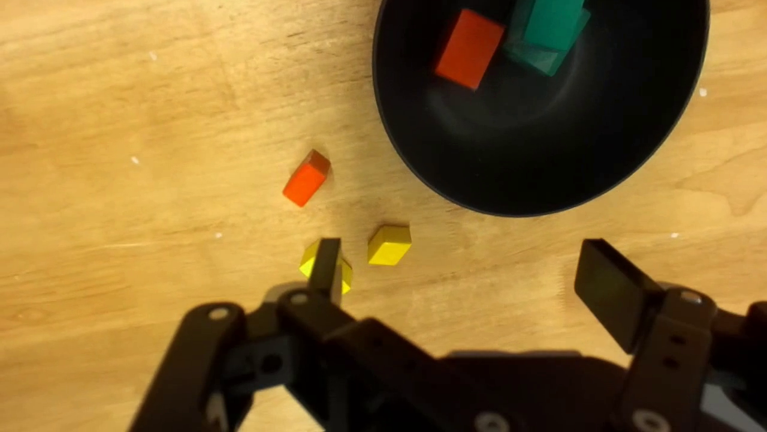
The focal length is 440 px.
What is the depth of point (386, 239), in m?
0.310
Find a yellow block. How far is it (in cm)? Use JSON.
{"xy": [389, 245], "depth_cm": 30.7}
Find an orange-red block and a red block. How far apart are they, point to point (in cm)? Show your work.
Orange-red block: pixel (306, 180), depth ~ 28.1 cm
Red block: pixel (470, 48), depth ~ 24.5 cm
Gap in the image plane ~ 12.0 cm
Depth gap = 28.1 - 24.5 = 3.6 cm
Straight-line distance = sqrt(gap in the image plane**2 + depth gap**2) = sqrt(12.0**2 + 3.6**2) = 12.5 cm
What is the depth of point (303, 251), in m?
0.338
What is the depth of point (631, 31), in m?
0.255
